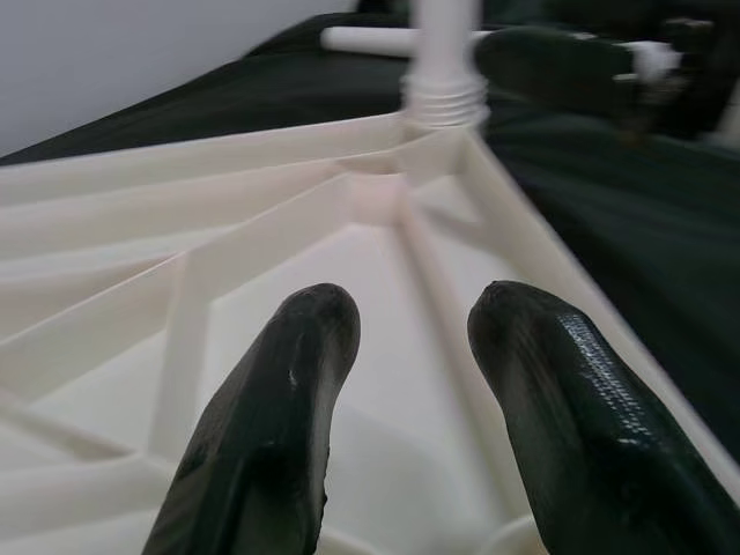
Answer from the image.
Prompt: distance camera the surface at (413, 141)
(Unit: m)
Response: 0.276

Prompt: Tell me which of the surface at (571, 323) and the surface at (192, 84) is more distant from the lens.
Response: surface at (192, 84)

Prompt: The surface at (486, 185): more than 0.5 meters from the lens or not?
Response: no

Prompt: Which is nearer in depth, the surface at (631, 66) or the surface at (457, 96)?
Response: surface at (631, 66)

Prompt: Need depth of the surface at (678, 433) from the camera. (Unit: m)
Response: 0.060

